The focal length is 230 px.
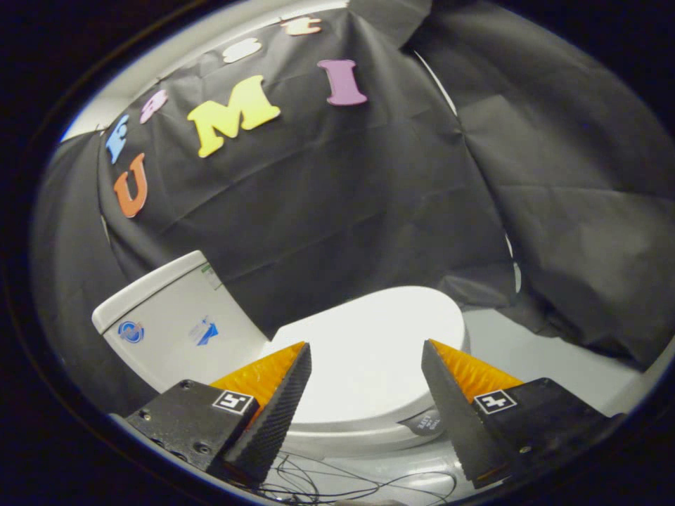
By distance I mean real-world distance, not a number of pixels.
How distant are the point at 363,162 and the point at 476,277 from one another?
81.0 centimetres

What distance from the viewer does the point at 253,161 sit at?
0.83m

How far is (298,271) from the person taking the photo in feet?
3.42

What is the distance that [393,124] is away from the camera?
77.6 centimetres

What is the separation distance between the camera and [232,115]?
72.7 centimetres

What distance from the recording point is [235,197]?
2.907ft

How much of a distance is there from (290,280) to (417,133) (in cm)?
94.0

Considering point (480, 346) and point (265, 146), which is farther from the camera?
point (265, 146)

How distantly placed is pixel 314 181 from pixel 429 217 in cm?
52.1

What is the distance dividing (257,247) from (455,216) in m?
0.89

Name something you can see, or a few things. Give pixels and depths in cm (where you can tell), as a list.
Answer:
- toilet lid (371,352)
- boxy tank (178,323)
- pale floor (533,352): 47.7 cm

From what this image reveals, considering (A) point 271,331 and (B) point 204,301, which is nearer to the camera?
(B) point 204,301

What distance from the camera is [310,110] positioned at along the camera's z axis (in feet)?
2.47

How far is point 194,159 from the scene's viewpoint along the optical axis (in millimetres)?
797

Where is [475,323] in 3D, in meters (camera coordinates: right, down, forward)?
(0.607, 0.368, 0.830)

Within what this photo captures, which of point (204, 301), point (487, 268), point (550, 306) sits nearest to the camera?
point (204, 301)

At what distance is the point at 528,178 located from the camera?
1.511 ft

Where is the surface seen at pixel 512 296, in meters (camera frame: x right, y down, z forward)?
(0.832, 0.243, 0.834)
